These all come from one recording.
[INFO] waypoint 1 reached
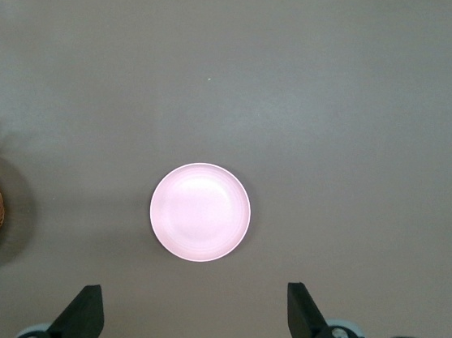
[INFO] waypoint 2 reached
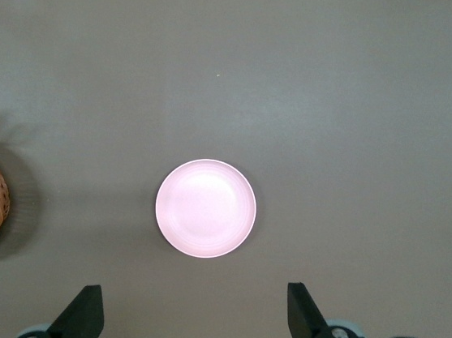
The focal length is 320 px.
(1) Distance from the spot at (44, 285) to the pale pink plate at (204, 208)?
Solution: 37.7 cm
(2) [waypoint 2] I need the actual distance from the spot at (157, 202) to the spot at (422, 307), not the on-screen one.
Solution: 60.8 cm
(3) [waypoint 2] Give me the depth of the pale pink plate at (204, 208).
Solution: 63.2 cm
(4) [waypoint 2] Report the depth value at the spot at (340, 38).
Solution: 62.5 cm
